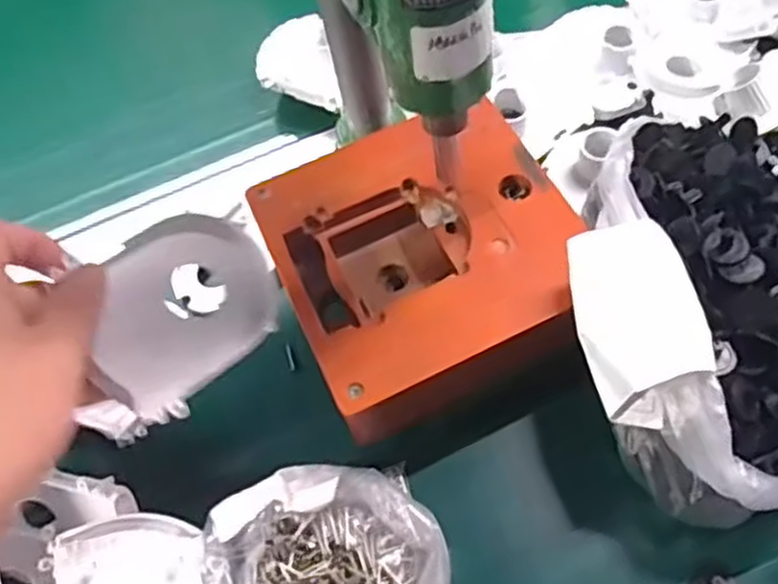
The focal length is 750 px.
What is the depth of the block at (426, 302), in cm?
41.0
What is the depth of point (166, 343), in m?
0.308
